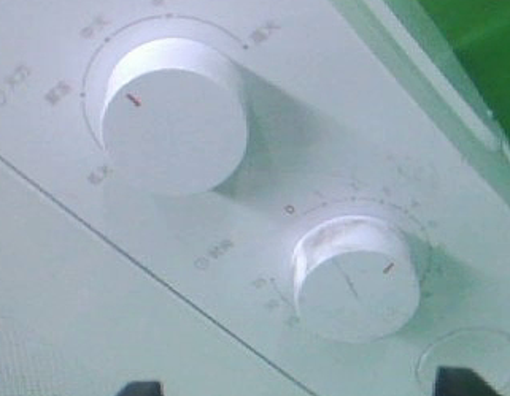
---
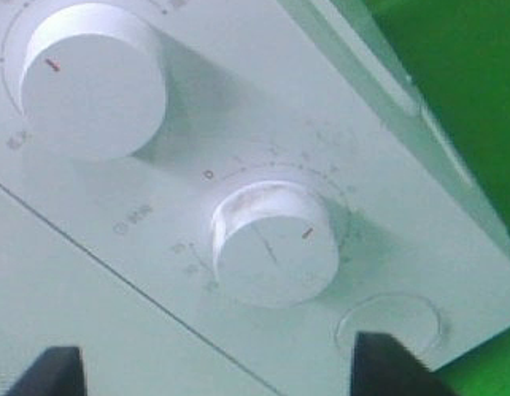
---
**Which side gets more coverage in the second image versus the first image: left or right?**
right

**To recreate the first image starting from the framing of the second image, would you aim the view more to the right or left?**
left

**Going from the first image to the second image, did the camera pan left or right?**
right

